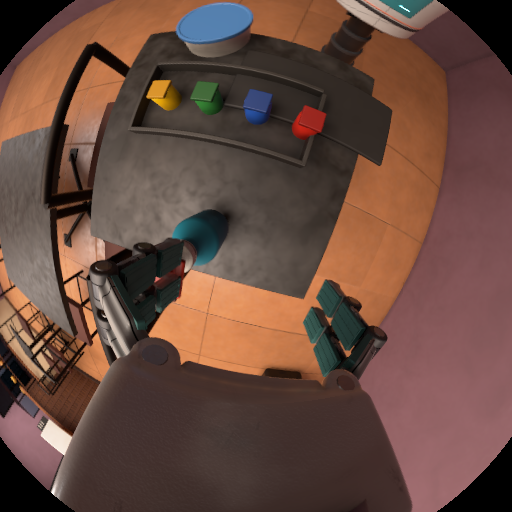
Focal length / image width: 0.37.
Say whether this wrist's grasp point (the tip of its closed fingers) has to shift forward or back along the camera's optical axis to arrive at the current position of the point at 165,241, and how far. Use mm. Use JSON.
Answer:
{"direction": "back", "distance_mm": 29}

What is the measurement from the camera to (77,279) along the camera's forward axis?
120.6 cm

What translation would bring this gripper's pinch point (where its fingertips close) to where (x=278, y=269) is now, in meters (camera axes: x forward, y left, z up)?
(0.197, -0.049, -0.001)

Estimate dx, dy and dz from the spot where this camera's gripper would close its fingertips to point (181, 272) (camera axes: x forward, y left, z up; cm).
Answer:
(-0.8, 5.0, 1.1)

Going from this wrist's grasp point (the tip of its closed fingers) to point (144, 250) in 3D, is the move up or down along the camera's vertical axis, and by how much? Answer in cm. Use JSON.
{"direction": "up", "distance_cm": 2.7}

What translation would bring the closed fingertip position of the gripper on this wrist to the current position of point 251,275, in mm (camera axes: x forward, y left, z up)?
(201, 0, -13)

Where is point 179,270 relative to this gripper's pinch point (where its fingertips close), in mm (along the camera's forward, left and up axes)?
(-9, 51, 12)

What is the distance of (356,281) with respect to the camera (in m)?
1.317

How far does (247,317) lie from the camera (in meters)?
1.413

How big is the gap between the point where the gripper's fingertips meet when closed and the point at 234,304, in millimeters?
1278

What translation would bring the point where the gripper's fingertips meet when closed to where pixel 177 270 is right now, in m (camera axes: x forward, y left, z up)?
(-0.009, 0.053, 0.012)

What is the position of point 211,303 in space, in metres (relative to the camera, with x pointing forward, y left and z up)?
(1.367, 0.336, -0.358)

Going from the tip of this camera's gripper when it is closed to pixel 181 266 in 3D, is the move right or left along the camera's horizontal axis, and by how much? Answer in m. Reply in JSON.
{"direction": "left", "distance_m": 0.049}

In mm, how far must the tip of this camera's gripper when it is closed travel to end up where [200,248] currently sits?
85

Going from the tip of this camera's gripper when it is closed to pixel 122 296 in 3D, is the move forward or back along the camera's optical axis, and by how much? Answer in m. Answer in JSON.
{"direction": "back", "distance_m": 0.089}

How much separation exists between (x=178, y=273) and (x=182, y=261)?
11 mm

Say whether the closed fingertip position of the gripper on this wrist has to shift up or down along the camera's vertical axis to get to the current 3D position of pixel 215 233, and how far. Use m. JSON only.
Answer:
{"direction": "up", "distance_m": 0.051}

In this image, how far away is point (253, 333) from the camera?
57.98 inches
